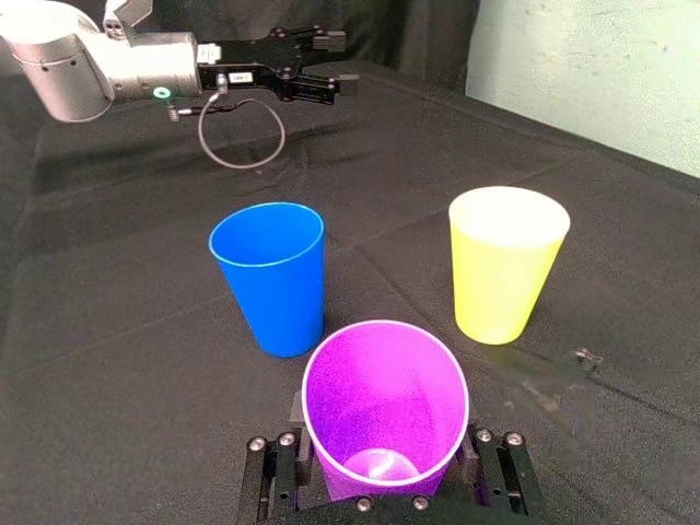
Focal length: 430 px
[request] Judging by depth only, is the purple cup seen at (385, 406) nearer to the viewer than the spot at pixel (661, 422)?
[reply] yes
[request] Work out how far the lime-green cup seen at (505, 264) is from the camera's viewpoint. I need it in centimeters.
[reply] Looks like 21.8 centimeters.
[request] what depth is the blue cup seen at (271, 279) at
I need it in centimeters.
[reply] I'd estimate 22.0 centimeters.
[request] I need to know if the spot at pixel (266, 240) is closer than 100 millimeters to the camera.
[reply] no
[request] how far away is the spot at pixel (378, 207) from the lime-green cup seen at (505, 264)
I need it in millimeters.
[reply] Close to 208 millimeters.
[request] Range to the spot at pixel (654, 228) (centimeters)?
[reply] Roughly 35.6 centimeters.
